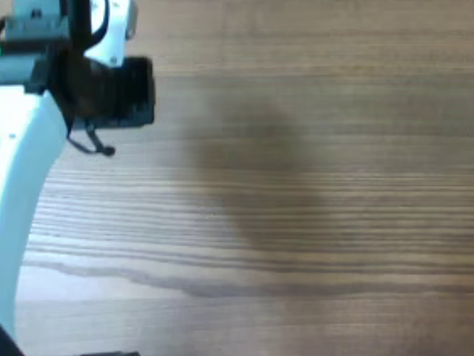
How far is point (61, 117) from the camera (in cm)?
55.5
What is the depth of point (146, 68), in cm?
72.1
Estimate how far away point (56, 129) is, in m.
0.541
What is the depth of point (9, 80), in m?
0.529
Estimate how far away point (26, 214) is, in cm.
50.0
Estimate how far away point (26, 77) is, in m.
0.531
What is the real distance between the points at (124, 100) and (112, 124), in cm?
2.5
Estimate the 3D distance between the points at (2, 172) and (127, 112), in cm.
24.3
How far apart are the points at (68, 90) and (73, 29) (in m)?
0.088
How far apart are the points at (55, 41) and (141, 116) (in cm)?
17.5
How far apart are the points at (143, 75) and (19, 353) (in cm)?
33.9
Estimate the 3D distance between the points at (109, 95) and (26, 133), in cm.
17.8
